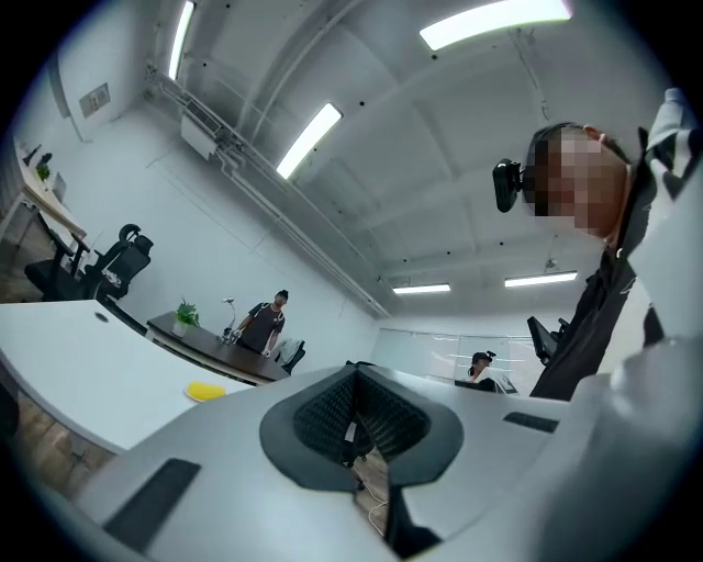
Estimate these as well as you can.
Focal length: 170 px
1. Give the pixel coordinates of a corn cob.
I can't answer that: there isn't a corn cob in the photo.
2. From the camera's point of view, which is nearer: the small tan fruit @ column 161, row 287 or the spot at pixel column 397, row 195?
This photo doesn't show any small tan fruit.
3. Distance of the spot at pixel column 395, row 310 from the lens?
4.89 m.
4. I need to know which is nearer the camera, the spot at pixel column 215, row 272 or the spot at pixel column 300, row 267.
The spot at pixel column 215, row 272.
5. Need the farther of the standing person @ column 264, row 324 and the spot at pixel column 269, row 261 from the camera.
The spot at pixel column 269, row 261.
